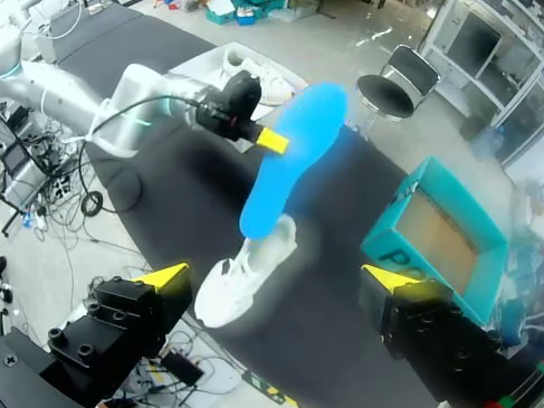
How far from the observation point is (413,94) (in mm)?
1978

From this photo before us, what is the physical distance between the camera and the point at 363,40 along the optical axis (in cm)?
246.3

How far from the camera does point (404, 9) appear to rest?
355.3 cm

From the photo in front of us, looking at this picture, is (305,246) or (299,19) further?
(299,19)

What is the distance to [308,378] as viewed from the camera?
433 mm

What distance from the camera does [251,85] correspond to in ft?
1.16

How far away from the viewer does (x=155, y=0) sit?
111.27 inches

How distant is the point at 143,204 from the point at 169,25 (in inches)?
43.14

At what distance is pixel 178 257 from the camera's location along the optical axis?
1.705 ft

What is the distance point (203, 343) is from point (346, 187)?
0.99 meters

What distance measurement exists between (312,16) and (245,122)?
3.55 m

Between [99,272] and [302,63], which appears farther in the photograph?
[302,63]

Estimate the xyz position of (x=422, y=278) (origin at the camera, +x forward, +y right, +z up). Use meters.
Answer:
(0.433, 0.334, -0.176)

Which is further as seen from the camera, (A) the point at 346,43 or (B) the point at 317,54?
(A) the point at 346,43

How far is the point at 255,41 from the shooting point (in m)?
2.19

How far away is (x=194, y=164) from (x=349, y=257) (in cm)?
47.2

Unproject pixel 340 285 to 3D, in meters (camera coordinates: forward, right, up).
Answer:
(0.527, 0.161, -0.198)
